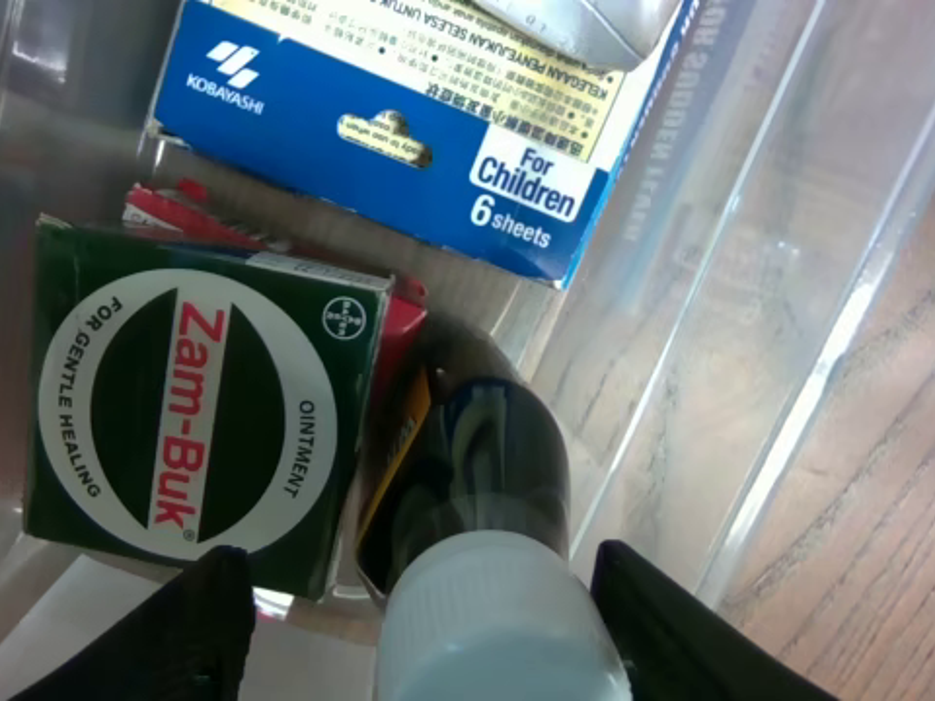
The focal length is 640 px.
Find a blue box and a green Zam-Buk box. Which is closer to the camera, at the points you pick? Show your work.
Blue box: pixel (351, 119), depth ≈ 13.6 cm
Green Zam-Buk box: pixel (203, 359), depth ≈ 11.1 cm
Depths: 11.1 < 13.6
Closer to the camera: green Zam-Buk box
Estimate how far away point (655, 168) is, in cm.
17.3
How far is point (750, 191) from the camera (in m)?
0.176
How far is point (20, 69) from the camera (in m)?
0.162
